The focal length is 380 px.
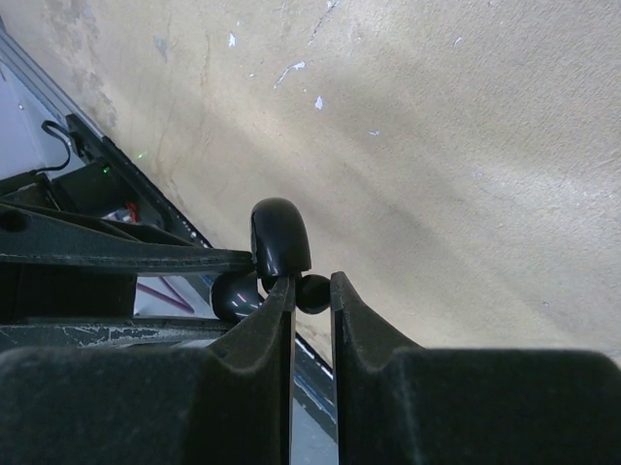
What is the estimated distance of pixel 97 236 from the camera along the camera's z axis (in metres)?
0.137

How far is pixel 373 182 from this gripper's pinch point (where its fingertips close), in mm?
83

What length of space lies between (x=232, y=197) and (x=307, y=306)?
20.0cm

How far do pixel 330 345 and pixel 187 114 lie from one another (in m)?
0.232

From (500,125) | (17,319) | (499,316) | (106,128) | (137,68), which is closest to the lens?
(17,319)

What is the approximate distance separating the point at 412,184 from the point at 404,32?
0.070m

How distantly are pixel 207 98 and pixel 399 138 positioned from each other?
0.157 m

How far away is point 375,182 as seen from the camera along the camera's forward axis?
0.209 metres

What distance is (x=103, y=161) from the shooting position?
44.6cm

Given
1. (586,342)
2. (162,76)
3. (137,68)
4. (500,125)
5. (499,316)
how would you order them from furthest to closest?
1. (137,68)
2. (162,76)
3. (499,316)
4. (586,342)
5. (500,125)

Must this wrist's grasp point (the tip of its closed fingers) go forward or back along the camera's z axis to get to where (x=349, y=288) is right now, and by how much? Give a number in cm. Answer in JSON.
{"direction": "back", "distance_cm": 2.9}

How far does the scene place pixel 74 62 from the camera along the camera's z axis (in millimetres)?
397

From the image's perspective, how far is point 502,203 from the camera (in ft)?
0.550

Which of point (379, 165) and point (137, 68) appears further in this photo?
point (137, 68)

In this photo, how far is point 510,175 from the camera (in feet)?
0.520

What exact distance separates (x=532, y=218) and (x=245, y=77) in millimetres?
179

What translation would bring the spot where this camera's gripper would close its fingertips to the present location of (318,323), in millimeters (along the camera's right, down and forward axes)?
(3, 60, 189)

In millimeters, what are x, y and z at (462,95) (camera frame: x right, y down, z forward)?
(60, -58, 155)

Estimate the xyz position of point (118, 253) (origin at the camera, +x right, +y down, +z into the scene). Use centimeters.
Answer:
(-7.1, 0.6, 13.7)

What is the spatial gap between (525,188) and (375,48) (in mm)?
89

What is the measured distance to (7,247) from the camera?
0.421ft

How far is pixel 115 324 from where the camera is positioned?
0.428ft

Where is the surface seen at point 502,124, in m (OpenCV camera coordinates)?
(0.074, -0.045, 0.150)

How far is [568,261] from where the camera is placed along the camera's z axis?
0.161 m

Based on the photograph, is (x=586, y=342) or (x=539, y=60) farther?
(x=586, y=342)

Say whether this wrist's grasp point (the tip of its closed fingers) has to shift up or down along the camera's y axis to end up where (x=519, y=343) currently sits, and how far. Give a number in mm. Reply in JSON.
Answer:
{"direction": "down", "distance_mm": 41}
